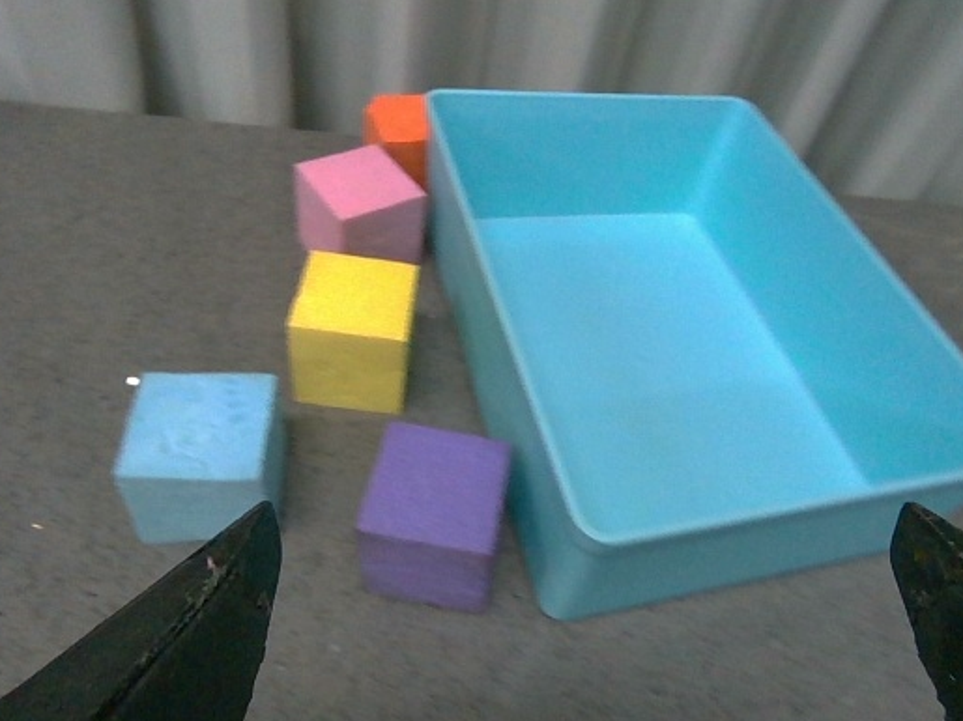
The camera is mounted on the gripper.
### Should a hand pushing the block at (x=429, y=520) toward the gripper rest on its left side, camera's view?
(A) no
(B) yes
B

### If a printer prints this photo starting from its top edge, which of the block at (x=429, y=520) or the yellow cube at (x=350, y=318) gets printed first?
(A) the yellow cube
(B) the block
A

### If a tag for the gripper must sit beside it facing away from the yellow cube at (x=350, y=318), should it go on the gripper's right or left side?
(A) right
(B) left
A

